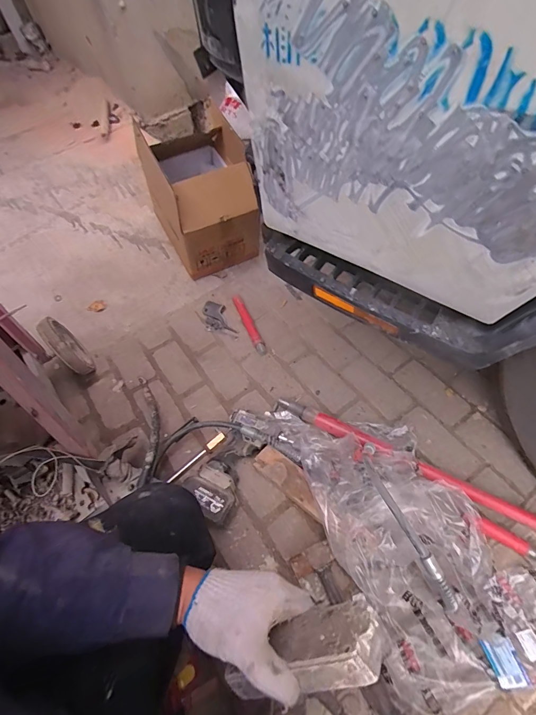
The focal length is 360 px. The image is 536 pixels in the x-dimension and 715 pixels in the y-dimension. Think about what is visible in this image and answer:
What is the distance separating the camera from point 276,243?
0.613 metres

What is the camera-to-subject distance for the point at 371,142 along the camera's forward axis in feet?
1.205

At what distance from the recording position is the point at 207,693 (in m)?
0.605

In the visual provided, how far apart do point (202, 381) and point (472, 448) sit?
70.9 cm

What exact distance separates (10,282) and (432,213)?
1348 mm

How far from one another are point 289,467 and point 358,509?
0.173 m

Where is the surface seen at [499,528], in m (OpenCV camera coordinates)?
(0.469, 0.348, 0.720)

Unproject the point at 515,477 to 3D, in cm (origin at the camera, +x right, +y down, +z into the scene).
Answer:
(54.9, 26.6, 78.9)

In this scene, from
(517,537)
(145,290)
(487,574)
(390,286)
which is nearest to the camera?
(390,286)

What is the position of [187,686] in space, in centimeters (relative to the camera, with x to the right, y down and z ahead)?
(-13.3, 54.6, 58.9)

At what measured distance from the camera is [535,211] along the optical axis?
0.315m

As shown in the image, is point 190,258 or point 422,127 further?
point 190,258

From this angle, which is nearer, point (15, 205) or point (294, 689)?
point (294, 689)

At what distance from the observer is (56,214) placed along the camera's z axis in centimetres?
133.7

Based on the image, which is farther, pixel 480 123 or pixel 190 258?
pixel 190 258

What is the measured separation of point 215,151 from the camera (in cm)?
125.1

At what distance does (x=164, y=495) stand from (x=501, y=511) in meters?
0.695

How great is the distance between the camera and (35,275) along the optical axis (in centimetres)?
122.7

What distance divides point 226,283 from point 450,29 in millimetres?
997

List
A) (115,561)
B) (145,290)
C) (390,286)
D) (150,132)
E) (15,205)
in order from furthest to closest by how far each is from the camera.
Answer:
(150,132) > (15,205) > (145,290) > (390,286) > (115,561)

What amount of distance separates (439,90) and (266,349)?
781 mm

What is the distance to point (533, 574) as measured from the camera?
2.181 feet

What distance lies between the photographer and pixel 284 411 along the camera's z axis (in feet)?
2.986
